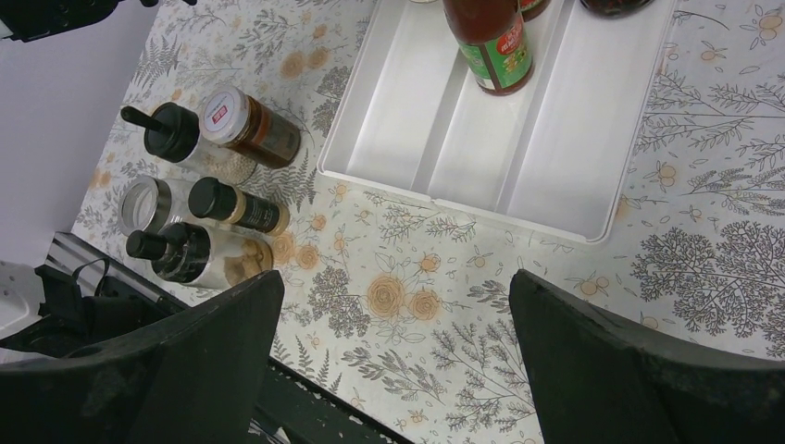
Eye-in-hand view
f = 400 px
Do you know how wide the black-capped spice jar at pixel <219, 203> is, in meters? 0.034 meters
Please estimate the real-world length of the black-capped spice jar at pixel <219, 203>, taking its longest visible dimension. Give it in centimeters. 10.8 centimeters
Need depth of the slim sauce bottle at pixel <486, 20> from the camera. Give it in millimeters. 279 millimeters
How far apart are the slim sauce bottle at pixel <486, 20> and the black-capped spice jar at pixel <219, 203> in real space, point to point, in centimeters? 27.8 centimeters
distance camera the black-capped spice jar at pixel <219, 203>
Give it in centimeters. 37.6 centimeters
